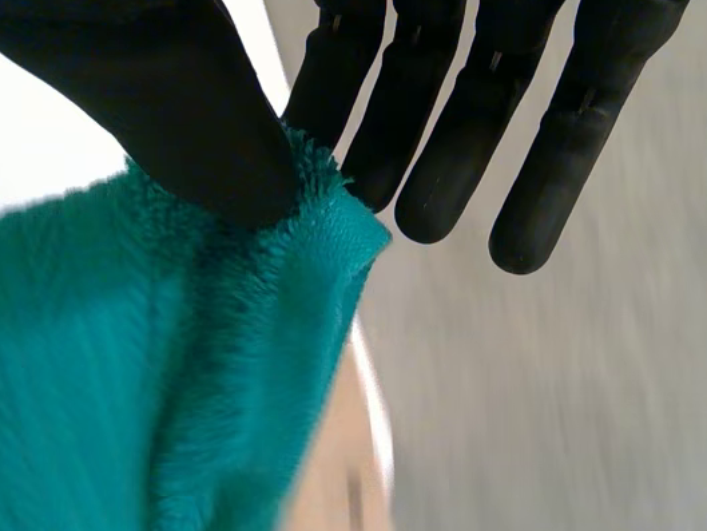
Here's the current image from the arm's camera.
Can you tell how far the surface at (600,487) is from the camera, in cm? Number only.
61.5
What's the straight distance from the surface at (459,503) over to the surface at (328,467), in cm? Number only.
40.1
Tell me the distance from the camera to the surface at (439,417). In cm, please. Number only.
66.7
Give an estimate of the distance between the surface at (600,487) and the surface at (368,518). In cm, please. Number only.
38.0
